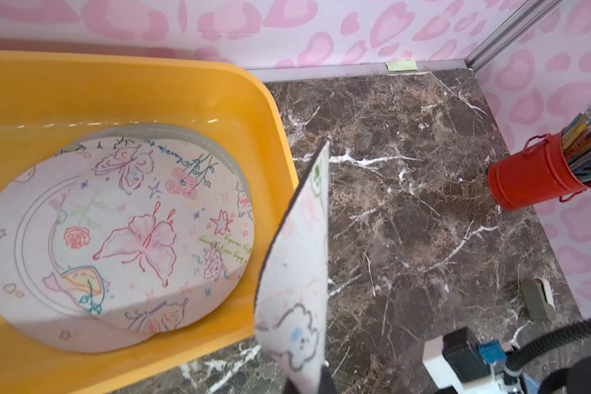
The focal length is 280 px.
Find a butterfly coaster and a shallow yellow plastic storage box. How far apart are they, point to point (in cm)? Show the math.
Butterfly coaster: pixel (152, 242), depth ≈ 26.7 cm
Shallow yellow plastic storage box: pixel (10, 105), depth ≈ 24.1 cm
Gap in the image plane ≈ 15.9 cm
Depth gap = 26.7 - 24.1 = 2.6 cm
Straight-line distance = √(gap in the image plane² + depth gap²) = √(15.9² + 2.6²) = 16.1 cm
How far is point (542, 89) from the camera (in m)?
0.54
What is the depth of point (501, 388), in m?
0.23
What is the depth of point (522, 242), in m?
0.51
